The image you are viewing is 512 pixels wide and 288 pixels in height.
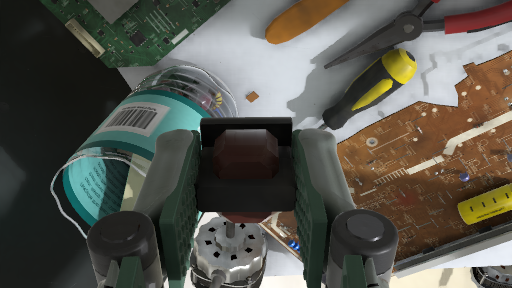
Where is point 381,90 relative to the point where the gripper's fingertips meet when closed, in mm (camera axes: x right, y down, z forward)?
(87, -49, 165)

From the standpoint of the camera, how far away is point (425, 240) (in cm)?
38.2

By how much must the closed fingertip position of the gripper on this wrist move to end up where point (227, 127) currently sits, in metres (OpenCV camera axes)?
(-0.006, -0.019, 0.009)

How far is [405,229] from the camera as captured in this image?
0.38 meters

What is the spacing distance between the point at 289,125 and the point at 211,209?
0.120ft

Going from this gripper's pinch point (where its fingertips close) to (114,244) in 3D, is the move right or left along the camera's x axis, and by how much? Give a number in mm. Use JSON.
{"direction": "left", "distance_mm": 28}

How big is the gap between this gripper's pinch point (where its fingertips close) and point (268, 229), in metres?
0.28

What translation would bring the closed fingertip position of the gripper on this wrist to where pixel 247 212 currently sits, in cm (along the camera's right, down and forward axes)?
(0.0, 0.8, 0.4)

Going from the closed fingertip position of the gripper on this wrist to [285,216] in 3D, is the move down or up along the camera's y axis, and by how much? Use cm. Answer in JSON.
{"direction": "down", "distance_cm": 5.1}

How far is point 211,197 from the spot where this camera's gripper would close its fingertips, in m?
0.01

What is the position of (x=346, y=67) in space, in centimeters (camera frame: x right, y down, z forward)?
(6.5, -5.5, 32.3)

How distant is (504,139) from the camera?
1.028 feet

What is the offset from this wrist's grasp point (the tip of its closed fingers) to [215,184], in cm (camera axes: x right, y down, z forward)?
(-0.9, -0.1, -0.5)

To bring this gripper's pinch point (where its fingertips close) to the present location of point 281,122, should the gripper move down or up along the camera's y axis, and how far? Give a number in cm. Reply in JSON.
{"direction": "up", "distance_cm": 2.0}

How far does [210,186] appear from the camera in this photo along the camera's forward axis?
0.429 ft

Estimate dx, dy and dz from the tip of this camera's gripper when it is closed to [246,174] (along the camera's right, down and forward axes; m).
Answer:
(0.000, -0.004, -0.004)

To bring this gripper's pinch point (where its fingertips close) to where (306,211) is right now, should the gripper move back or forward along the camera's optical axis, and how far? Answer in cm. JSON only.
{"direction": "back", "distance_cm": 2.5}

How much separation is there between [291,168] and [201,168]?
0.091 feet

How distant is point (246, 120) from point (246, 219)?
0.104 ft

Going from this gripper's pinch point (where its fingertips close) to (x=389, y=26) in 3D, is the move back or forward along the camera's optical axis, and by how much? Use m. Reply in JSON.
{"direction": "forward", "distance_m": 0.153}
